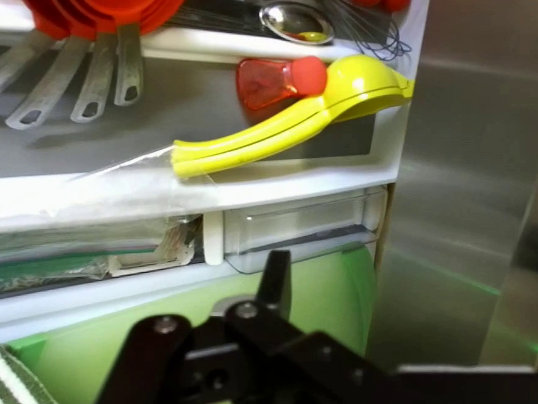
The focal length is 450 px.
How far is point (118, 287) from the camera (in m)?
0.363
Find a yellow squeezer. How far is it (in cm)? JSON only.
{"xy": [367, 88], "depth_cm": 38.5}
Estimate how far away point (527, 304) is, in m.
0.142
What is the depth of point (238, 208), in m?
0.388
